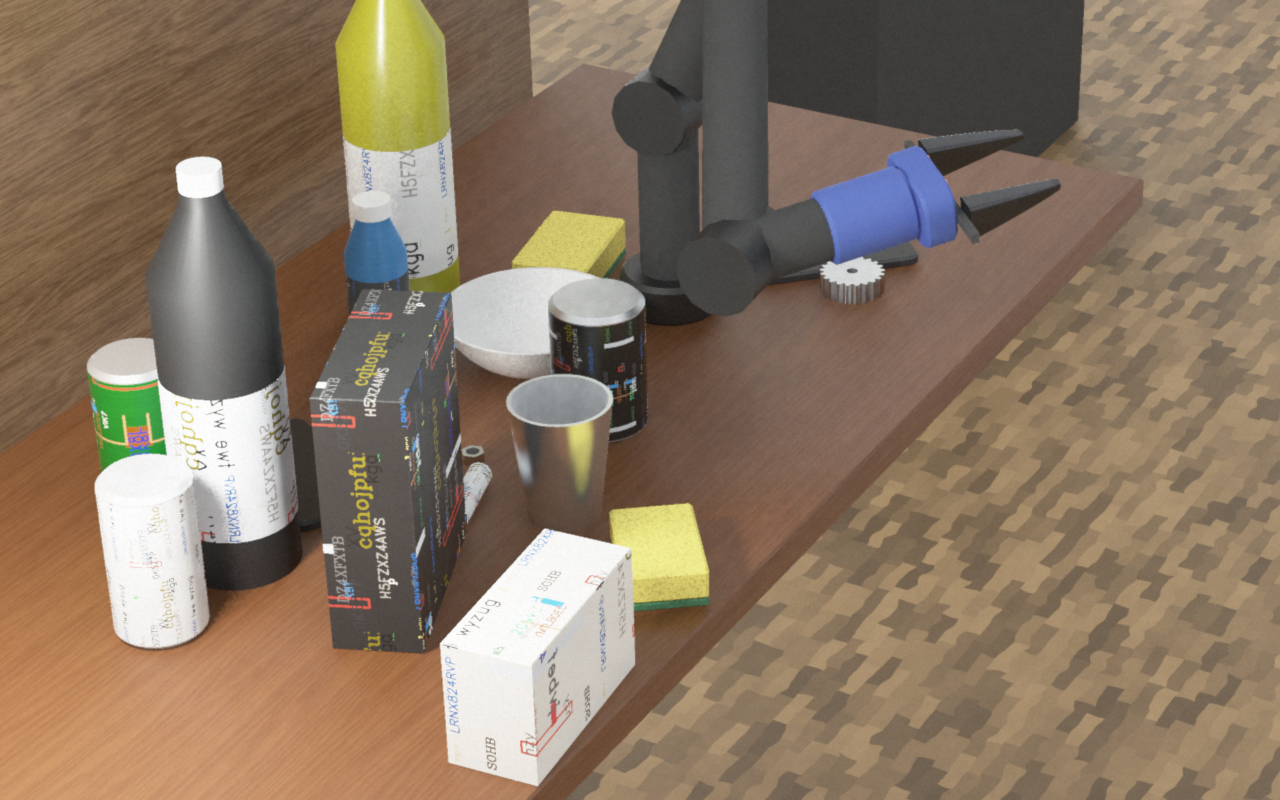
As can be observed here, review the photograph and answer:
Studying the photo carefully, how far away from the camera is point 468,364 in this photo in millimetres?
2334

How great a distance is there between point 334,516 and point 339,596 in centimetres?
6.4

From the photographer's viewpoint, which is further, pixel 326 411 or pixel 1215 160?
pixel 1215 160

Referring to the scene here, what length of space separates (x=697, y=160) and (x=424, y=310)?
42.8 cm

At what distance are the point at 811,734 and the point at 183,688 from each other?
63.96 inches

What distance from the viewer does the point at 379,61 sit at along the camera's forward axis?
7.503 ft

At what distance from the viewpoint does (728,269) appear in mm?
2125

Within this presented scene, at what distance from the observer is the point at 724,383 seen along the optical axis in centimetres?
229.6

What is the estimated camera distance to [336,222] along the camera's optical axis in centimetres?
268.1

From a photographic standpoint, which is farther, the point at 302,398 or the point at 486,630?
the point at 302,398

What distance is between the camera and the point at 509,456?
2.21 metres

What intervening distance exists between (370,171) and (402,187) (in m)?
0.03

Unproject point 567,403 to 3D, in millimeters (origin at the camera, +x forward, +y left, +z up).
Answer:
(2122, 53, -3)

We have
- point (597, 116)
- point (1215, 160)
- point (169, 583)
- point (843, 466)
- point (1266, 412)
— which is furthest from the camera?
point (1215, 160)

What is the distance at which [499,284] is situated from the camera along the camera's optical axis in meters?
2.38

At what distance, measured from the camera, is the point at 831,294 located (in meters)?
2.41

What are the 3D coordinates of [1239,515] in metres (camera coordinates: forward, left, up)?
(3.881, -0.807, -0.155)
